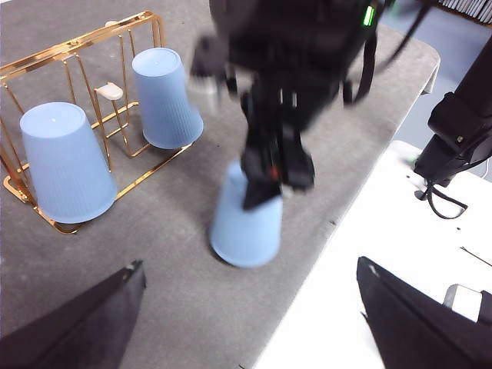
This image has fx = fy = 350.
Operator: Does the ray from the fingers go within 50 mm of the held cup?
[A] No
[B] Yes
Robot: [A] No
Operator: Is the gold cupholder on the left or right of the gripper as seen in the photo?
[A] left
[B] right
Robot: [A] left
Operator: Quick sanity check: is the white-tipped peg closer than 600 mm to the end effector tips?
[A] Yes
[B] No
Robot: [A] Yes
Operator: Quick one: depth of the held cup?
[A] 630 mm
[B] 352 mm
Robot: [B] 352 mm
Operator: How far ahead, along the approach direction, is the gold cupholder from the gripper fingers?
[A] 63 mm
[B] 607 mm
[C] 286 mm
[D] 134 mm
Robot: [C] 286 mm
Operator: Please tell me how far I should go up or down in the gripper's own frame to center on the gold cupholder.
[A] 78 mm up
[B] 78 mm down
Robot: [A] 78 mm up
